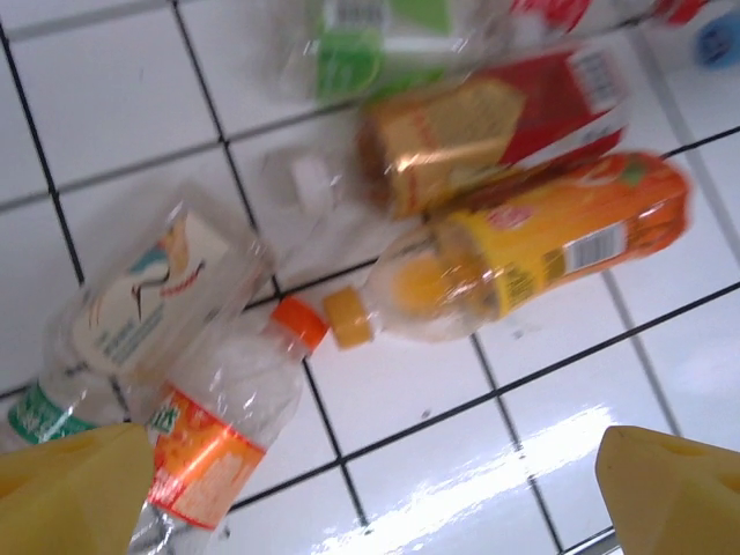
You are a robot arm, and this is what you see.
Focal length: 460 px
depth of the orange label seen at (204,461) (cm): 20
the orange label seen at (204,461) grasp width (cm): 4
